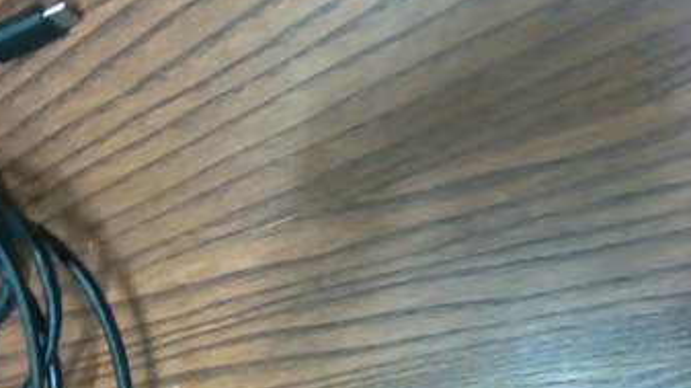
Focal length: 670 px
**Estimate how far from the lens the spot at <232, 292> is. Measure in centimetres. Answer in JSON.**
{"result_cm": 21.2}

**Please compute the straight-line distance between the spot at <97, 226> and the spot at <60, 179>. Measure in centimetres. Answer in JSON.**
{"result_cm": 1.9}

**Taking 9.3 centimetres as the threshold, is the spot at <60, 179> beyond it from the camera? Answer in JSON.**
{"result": true}

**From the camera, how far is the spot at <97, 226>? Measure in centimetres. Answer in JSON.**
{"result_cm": 21.9}

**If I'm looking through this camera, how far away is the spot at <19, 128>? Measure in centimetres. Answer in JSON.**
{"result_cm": 21.6}

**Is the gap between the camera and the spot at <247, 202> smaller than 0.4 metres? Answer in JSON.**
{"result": true}

